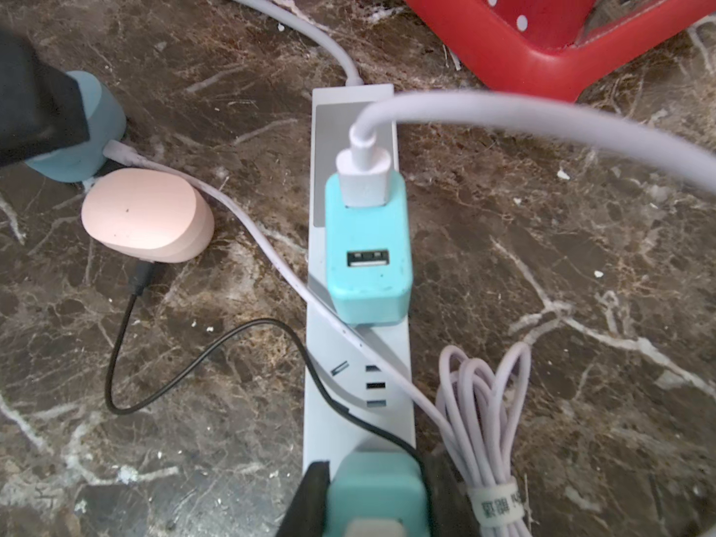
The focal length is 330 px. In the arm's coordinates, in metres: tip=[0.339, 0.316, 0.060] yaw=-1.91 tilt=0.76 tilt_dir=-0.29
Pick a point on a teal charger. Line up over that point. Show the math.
Teal charger: pixel (373, 508)
Spot straight below the gripper: (379, 478)
Offset right in the image ≈ -0.001 m
Offset up in the image ≈ -0.003 m
Image right, in the arm's axes = (cos(yaw), sin(yaw)) = (cos(-1.91), sin(-1.91)) = (-0.333, -0.943)
Image up, in the arm's axes = (-sin(yaw), cos(yaw)) = (0.943, -0.333)
Move = offset right × image right + offset up × image up = -0.001 × (-0.333, -0.943) + (-0.003) × (0.943, -0.333) = (-0.002, 0.002) m
Target = tip + move = (0.339, 0.316) + (-0.002, 0.002) = (0.337, 0.318) m
Length of the move = √((-0.002)² + 0.002²) = 0.003 m
Already lined up (within 0.02 m)? 0.003 < 0.02, so yes
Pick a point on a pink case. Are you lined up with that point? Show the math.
Pink case: pixel (144, 218)
Spot straight below the gripper: (379, 478)
Offset right in the image ≈ -0.115 m
Offset up in the image ≈ 0.098 m
Image right, in the arm's axes = (cos(yaw), sin(yaw)) = (cos(-1.91), sin(-1.91)) = (-0.333, -0.943)
Image up, in the arm's axes = (-sin(yaw), cos(yaw)) = (0.943, -0.333)
Move = offset right × image right + offset up × image up = -0.115 × (-0.333, -0.943) + 0.098 × (0.943, -0.333) = (0.131, 0.076) m
Target = tip + move = (0.339, 0.316) + (0.131, 0.076) = (0.470, 0.392) m
Length of the move = √(0.131² + 0.076²) = 0.151 m
Lined up (within 0.02 m)? 0.151 ≥ 0.02, so no
